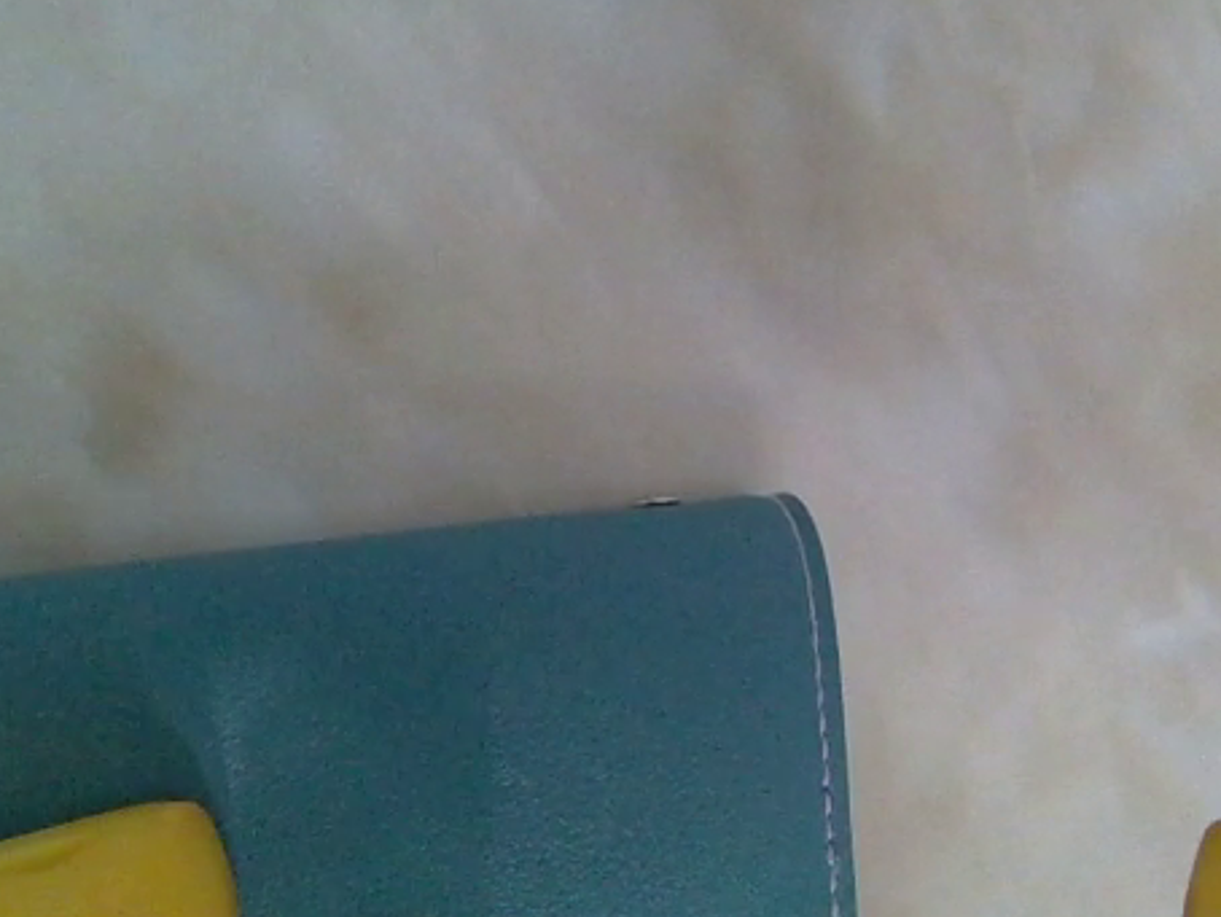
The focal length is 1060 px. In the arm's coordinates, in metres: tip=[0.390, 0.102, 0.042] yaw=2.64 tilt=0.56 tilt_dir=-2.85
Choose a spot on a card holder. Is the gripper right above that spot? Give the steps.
Card holder: at (523, 756)
Going straight down, the gripper lands at: (649, 817)
Gap right in the picture: about -0.012 m
Gap up in the picture: about 0.008 m
Picture right, in the arm's axes = (cos(yaw), sin(yaw)) = (cos(2.64), sin(2.64)) = (-0.877, 0.481)
Picture up, in the arm's axes = (-sin(yaw), cos(yaw)) = (-0.481, -0.877)
Move = gap right * picture right + gap up * picture up = -0.012 * (-0.877, 0.481) + 0.008 * (-0.481, -0.877) = (0.007, -0.013) m
New position = tip + move = (0.390, 0.102) + (0.007, -0.013) = (0.397, 0.089) m
Distance to move = sqrt(0.007^2 + (-0.013)^2) = 0.015 m
Lined up (within 0.02 m)? 0.015 < 0.02, so yes
